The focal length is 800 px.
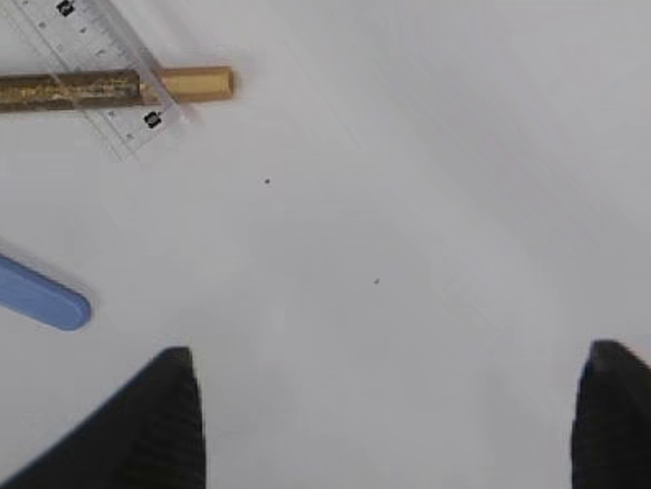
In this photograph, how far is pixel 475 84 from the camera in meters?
0.307

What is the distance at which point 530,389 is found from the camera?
325mm

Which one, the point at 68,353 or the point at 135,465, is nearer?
the point at 135,465

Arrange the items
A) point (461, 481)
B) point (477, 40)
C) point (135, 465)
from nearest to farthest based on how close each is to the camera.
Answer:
point (135, 465)
point (477, 40)
point (461, 481)

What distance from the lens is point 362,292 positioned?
1.064 ft

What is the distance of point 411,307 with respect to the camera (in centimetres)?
32.4

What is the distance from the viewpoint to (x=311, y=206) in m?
0.320

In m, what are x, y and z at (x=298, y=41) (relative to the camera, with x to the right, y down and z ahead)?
(-0.011, -0.078, 0.311)

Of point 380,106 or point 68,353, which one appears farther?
point 68,353

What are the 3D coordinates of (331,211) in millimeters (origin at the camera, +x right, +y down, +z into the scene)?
(2, -13, 320)

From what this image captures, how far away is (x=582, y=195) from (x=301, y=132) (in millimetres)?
113

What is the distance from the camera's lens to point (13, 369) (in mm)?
341

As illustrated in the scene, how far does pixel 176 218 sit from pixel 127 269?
0.094ft

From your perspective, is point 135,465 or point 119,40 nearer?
point 135,465

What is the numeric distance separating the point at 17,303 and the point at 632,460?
0.281 meters

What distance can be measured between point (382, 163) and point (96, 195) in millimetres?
113

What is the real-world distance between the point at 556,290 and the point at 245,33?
0.158 metres

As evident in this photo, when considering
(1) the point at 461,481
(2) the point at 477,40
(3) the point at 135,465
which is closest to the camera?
(3) the point at 135,465

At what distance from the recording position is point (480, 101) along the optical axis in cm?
30.8

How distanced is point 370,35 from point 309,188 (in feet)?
0.211

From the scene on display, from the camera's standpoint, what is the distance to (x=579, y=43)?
0.988 ft

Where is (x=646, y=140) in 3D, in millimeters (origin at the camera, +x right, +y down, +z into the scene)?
(125, -40, 305)

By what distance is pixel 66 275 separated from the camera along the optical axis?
0.333 meters
